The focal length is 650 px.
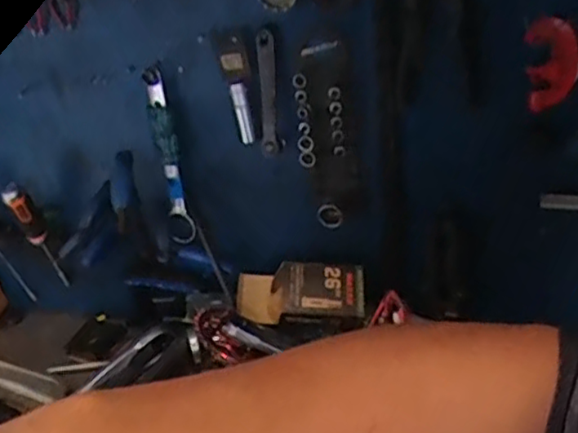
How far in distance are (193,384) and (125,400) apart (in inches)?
1.14

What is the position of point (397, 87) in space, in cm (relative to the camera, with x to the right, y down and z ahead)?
(13.4, -16.0, 80.9)

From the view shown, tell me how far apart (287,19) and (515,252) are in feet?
1.342

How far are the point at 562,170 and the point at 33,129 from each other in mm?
742

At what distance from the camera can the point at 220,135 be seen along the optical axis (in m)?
0.874

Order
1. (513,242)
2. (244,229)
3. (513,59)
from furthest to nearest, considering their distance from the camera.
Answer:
(244,229) > (513,242) > (513,59)

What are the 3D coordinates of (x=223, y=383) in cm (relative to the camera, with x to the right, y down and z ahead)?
(-2.7, 6.8, 26.4)

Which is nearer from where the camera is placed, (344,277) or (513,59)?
(513,59)

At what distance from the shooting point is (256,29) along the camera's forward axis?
798 millimetres

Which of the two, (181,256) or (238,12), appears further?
(181,256)

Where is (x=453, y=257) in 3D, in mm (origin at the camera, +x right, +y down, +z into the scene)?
(219, 54, 870)

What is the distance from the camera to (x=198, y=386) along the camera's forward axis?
0.261 m

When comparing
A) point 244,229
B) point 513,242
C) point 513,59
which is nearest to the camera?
point 513,59

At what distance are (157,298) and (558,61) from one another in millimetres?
652

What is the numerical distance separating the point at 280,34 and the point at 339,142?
150mm

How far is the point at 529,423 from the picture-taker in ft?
0.931

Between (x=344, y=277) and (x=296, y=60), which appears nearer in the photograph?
(x=296, y=60)

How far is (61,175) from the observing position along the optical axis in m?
1.012

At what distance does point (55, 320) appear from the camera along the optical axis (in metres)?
1.134

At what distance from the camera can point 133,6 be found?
2.734 feet

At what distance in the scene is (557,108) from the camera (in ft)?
2.420

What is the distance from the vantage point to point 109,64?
89.8cm

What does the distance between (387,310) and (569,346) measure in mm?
546
